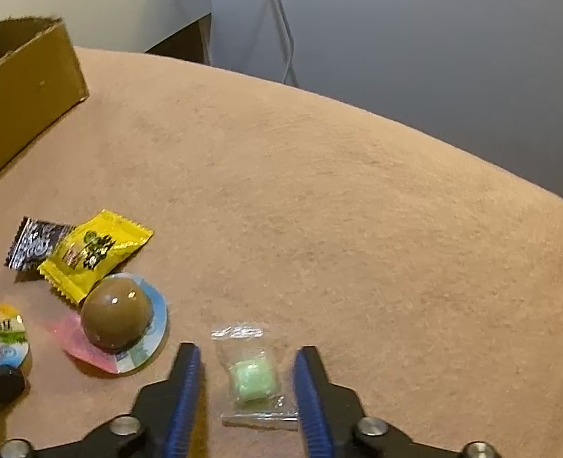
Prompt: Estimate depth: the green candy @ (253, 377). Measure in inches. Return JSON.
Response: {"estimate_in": 4.4}

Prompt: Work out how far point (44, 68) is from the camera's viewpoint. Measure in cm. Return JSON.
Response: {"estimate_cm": 18.4}

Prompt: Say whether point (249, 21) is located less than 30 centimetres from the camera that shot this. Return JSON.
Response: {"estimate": false}

